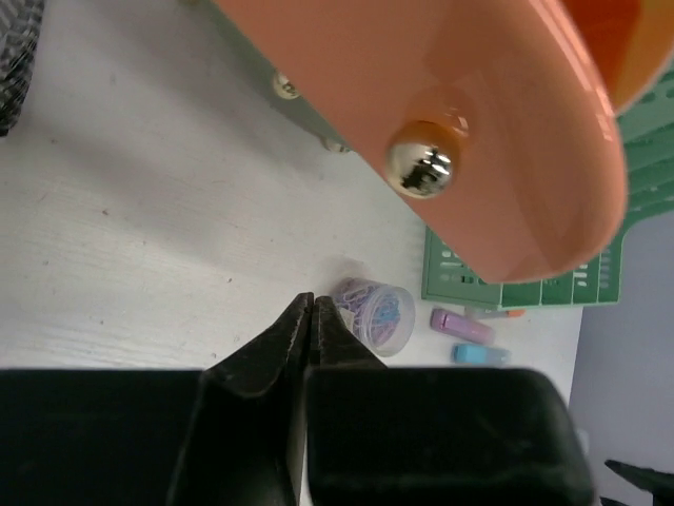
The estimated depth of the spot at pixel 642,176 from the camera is 41.9 cm.
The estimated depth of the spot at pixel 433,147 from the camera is 11.8 cm.
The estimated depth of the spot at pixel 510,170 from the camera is 12.1 cm.
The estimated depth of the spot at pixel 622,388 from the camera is 70.6 cm.
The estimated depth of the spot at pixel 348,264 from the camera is 37.6 cm.
